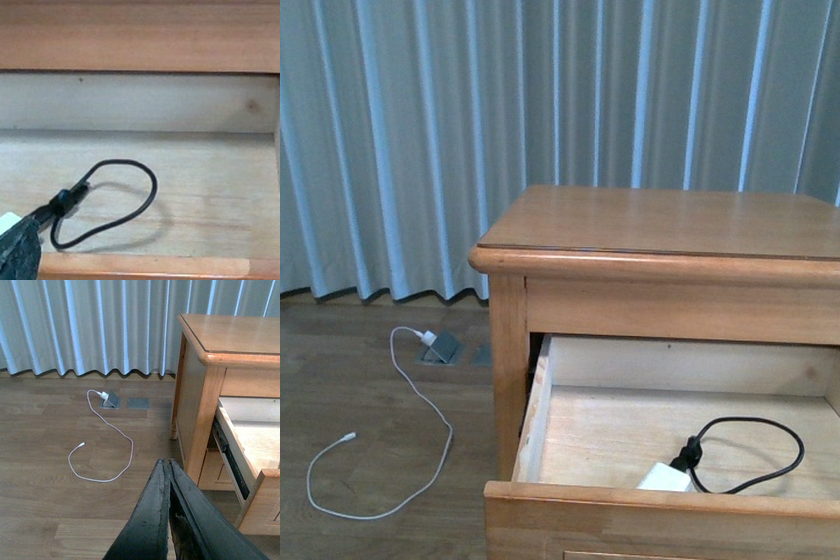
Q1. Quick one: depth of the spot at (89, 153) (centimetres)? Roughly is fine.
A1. 54 cm

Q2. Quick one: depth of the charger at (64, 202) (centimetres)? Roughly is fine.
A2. 47 cm

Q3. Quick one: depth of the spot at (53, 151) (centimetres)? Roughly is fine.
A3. 54 cm

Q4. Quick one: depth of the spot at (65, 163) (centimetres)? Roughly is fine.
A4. 53 cm

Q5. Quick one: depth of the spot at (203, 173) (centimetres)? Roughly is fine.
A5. 50 cm

